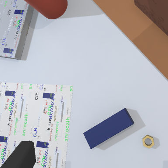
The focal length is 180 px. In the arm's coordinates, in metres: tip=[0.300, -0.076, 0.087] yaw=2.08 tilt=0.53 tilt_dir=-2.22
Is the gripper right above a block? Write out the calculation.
Block: at (108, 128)
Spot straight below the gripper: (129, 129)
Offset right in the image ≈ -0.024 m
Offset up in the image ≈ 0.002 m
Image right, in the arm's axes = (cos(yaw), sin(yaw)) = (cos(2.08), sin(2.08)) = (-0.487, 0.873)
Image up, in the arm's axes = (-sin(yaw), cos(yaw)) = (-0.873, -0.487)
Move = offset right × image right + offset up × image up = -0.024 × (-0.487, 0.873) + 0.002 × (-0.873, -0.487) = (0.010, -0.022) m
Target = tip + move = (0.300, -0.076) + (0.010, -0.022) = (0.310, -0.098) m
Length of the move = √(0.010² + (-0.022)²) = 0.024 m
Lined up (within 0.02 m)? 0.024 ≥ 0.02, so no
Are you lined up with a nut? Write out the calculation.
Nut: at (146, 144)
Spot straight below the gripper: (129, 129)
Offset right in the image ≈ 0.021 m
Offset up in the image ≈ -0.016 m
Image right, in the arm's axes = (cos(yaw), sin(yaw)) = (cos(2.08), sin(2.08)) = (-0.487, 0.873)
Image up, in the arm's axes = (-sin(yaw), cos(yaw)) = (-0.873, -0.487)
Move = offset right × image right + offset up × image up = 0.021 × (-0.487, 0.873) + (-0.016) × (-0.873, -0.487) = (0.004, 0.026) m
Target = tip + move = (0.300, -0.076) + (0.004, 0.026) = (0.304, -0.050) m
Length of the move = √(0.004² + 0.026²) = 0.026 m
Lined up (within 0.02 m)? 0.026 ≥ 0.02, so no
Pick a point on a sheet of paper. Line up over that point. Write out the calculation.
Sheet of paper: at (17, 122)
Spot straight below the gripper: (129, 129)
Offset right in the image ≈ -0.167 m
Offset up in the image ≈ 0.002 m
Image right, in the arm's axes = (cos(yaw), sin(yaw)) = (cos(2.08), sin(2.08)) = (-0.487, 0.873)
Image up, in the arm's axes = (-sin(yaw), cos(yaw)) = (-0.873, -0.487)
Move = offset right × image right + offset up × image up = -0.167 × (-0.487, 0.873) + 0.002 × (-0.873, -0.487) = (0.080, -0.147) m
Target = tip + move = (0.300, -0.076) + (0.080, -0.147) = (0.380, -0.223) m
Length of the move = √(0.080² + (-0.147)²) = 0.167 m
Lined up to begin with (within 0.02 m)? 0.167 ≥ 0.02, so no
